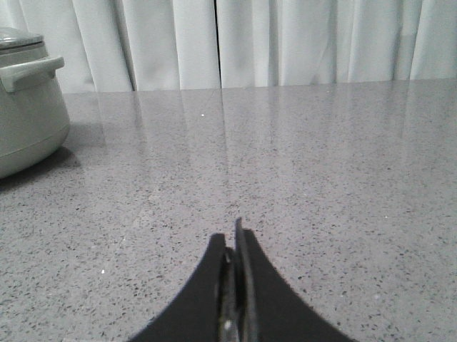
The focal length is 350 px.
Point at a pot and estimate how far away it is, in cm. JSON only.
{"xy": [33, 115], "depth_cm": 38.6}
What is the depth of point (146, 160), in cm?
42.5
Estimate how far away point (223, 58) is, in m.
0.742
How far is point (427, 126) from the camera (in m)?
0.474
